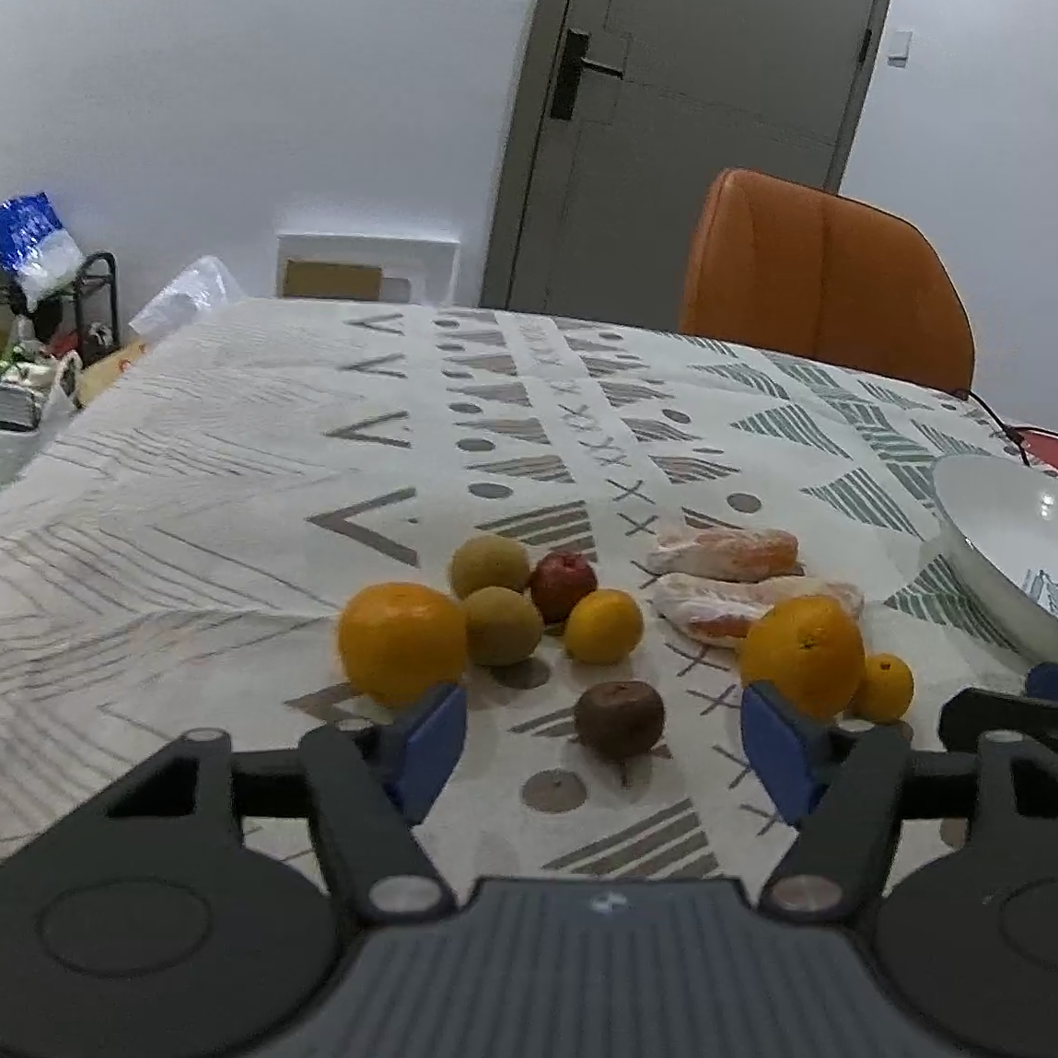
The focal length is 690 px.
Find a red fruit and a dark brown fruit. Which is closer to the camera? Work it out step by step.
Red fruit: pixel (562, 585), depth ≈ 23.1 cm
Dark brown fruit: pixel (620, 720), depth ≈ 18.6 cm
Compare the depths: 18.6 < 23.1
Closer to the camera: dark brown fruit
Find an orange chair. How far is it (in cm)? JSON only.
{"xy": [827, 276], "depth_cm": 82.8}
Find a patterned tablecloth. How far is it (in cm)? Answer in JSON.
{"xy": [201, 488], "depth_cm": 24.5}
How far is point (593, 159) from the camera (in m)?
1.485
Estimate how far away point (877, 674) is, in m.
0.218
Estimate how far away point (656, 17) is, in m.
1.296
